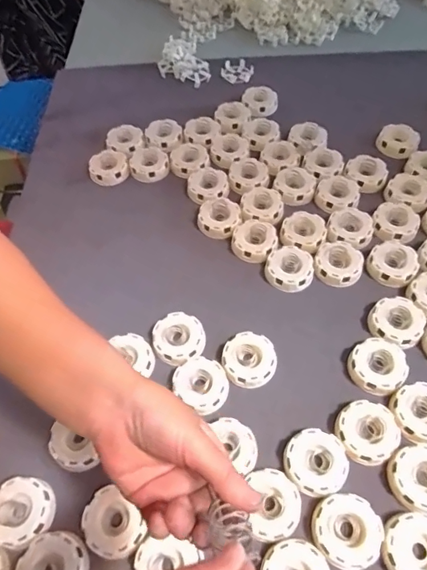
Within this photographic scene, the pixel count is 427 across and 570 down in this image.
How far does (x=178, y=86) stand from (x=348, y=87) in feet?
1.483

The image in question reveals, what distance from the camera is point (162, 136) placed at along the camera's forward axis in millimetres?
773

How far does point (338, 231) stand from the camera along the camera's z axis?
64.0 cm

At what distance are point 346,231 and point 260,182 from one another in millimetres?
160

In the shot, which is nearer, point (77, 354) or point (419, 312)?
point (77, 354)

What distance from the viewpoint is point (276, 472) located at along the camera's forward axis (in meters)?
0.466

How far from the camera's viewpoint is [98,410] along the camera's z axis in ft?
0.871

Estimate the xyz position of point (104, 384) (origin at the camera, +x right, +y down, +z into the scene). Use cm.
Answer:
(-6.8, 6.2, 27.0)

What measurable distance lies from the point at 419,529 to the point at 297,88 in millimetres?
1020

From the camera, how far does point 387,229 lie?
64.3 cm

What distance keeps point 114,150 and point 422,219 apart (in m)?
0.516

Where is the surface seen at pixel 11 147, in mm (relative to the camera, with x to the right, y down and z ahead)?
(-526, -358, 1121)

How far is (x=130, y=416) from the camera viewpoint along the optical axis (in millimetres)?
263

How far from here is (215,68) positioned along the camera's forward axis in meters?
0.909

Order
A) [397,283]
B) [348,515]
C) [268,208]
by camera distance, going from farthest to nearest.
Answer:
[268,208] → [397,283] → [348,515]

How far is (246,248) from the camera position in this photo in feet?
2.079

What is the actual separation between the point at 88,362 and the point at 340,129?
3.459ft

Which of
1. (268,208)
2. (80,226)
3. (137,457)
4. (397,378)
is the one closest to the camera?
(137,457)

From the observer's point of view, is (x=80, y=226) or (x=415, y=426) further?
(x=80, y=226)

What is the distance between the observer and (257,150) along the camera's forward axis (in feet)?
2.472

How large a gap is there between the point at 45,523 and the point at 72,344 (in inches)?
11.00

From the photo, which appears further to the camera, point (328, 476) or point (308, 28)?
point (308, 28)

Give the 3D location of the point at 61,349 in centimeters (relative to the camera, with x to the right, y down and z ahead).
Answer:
(-9.8, 4.2, 28.1)
